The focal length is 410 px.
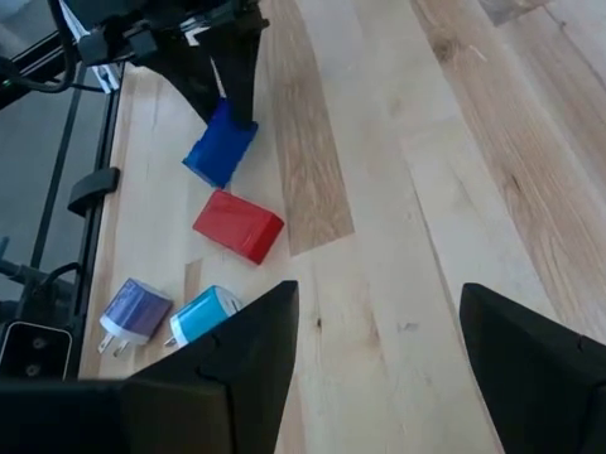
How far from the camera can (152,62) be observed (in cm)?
30.4

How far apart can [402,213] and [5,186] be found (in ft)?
9.067

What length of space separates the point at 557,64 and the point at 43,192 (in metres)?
2.444

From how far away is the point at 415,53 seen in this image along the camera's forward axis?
297mm

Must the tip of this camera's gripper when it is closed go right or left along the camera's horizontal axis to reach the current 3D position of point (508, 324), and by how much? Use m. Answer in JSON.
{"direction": "right", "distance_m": 0.019}

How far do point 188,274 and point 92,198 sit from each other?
6.57 inches

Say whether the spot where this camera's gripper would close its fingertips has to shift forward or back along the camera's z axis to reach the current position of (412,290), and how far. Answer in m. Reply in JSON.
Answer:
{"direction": "forward", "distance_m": 0.114}

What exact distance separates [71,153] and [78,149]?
0.057 metres

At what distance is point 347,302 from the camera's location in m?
0.238

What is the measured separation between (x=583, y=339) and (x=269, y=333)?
0.187 feet

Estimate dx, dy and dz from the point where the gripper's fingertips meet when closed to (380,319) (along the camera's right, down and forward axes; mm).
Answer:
(22, 32, 116)

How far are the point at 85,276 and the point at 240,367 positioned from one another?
348 mm

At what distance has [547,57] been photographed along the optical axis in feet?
0.799

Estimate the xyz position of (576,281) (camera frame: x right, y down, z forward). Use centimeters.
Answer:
(13.1, 2.6, 18.4)

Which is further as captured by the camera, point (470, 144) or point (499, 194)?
point (470, 144)

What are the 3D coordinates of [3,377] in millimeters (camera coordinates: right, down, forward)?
(-189, 96, 278)

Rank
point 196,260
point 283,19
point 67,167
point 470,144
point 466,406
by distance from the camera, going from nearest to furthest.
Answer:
1. point 466,406
2. point 470,144
3. point 196,260
4. point 283,19
5. point 67,167

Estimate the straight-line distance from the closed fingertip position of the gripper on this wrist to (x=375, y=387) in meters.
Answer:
0.121

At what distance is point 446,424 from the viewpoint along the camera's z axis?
7.31 inches

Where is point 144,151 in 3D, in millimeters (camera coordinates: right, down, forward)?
(-150, -72, 409)

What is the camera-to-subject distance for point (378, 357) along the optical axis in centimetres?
21.5

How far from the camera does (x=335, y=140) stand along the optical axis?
298 millimetres

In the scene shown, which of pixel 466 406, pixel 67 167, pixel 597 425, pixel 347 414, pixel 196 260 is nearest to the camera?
pixel 597 425

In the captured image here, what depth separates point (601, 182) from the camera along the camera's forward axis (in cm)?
19.7

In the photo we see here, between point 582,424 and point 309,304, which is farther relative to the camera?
point 309,304

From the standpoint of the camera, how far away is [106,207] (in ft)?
1.304

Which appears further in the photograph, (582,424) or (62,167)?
(62,167)
